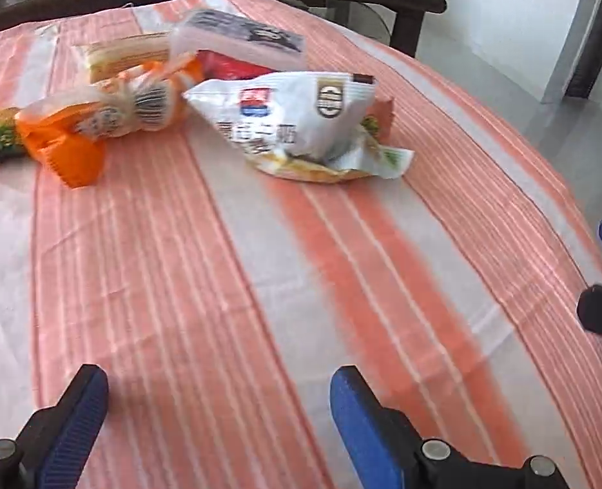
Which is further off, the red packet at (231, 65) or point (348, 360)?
The red packet at (231, 65) lies farther out.

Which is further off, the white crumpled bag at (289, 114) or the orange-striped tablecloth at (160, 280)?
The white crumpled bag lies farther out.

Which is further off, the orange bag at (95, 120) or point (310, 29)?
Point (310, 29) lies farther out.

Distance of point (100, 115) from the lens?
I'd estimate 15.8 cm.

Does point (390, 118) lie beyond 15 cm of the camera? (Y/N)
Y.

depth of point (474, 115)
About 28.8 cm from the camera.

